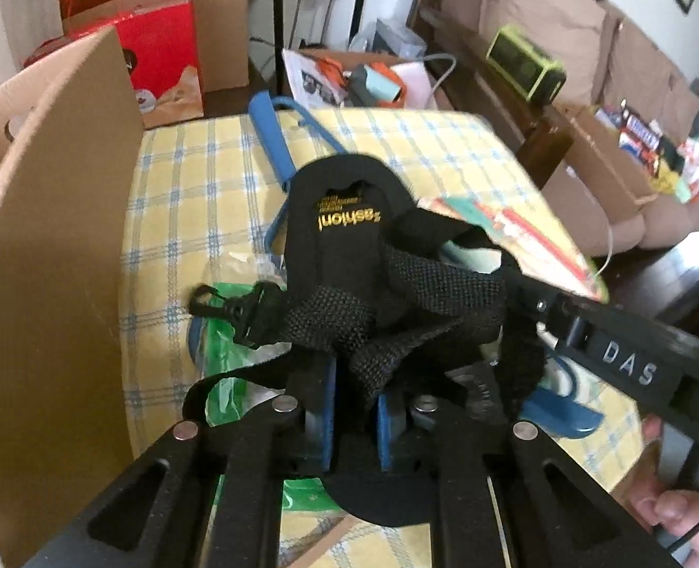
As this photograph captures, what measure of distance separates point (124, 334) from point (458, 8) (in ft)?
3.33

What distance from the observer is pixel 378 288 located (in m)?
0.16

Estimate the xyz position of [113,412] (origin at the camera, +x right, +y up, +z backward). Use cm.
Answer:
(-12.2, -7.0, -12.4)

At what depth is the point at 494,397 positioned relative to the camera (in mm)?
138

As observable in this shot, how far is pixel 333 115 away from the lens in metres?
0.27

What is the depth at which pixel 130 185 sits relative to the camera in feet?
0.66

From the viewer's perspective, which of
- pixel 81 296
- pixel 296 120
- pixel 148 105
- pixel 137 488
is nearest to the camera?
pixel 137 488

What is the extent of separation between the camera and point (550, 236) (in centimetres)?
23.2

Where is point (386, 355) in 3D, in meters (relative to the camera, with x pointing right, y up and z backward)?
(0.011, -0.022, -0.095)

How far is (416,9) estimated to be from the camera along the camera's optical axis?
70.1 centimetres

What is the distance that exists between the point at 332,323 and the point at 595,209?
762mm

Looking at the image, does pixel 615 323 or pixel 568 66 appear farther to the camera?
pixel 568 66

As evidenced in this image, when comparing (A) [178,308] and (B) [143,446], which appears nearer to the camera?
(B) [143,446]

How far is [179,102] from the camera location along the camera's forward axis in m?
0.46

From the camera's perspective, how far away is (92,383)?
0.369 feet

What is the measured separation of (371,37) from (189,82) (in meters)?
0.70

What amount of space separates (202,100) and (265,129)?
0.41m

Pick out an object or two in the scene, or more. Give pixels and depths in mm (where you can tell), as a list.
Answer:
- cardboard box (43,247)
- tabletop (174,184): 211 mm
